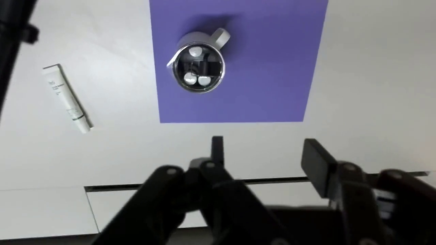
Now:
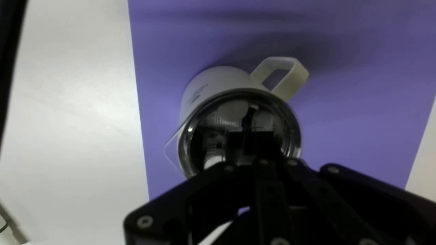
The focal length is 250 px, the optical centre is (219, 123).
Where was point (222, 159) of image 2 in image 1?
[191, 73]
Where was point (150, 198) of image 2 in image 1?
[158, 105]
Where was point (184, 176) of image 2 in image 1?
[174, 79]
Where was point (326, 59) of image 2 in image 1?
[253, 29]
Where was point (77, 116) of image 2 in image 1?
[121, 55]
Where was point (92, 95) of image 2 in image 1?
[129, 44]
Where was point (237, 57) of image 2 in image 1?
[204, 26]
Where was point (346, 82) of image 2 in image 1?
[265, 42]
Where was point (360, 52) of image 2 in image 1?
[272, 26]
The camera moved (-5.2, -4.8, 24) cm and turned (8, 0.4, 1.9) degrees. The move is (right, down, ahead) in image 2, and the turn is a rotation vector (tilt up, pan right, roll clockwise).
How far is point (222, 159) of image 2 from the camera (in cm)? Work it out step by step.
Match in image 1: (191, 73)
Lens distortion: small
Corrected for the turn = (191, 73) rotated by (-8, -0.4, -1.9) degrees = (189, 109)
Shift in y = 109 - 159 = -50 px
Pixels from centre = 109 - 123 = -14 px
Depth = (focal length * move down - pixels from centre * move ahead) / shift = (250 * (-4.8) - (-14) * 24) / (-50) = (-1200 - (-336)) / (-50) = -864 / (-50) = 17.3 cm
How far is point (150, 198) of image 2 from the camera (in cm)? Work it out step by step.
Match in image 1: (158, 105)
Lens distortion: small
Corrected for the turn = (158, 105) rotated by (-8, -0.4, -1.9) degrees = (156, 142)
Shift in y = 142 - 198 = -56 px
Pixels from centre = 142 - 123 = 19 px
Depth = (focal length * move down - pixels from centre * move ahead) / shift = (250 * (-4.8) - 19 * 24) / (-56) = (-1200 - 456) / (-56) = -1656 / (-56) = 29.6 cm
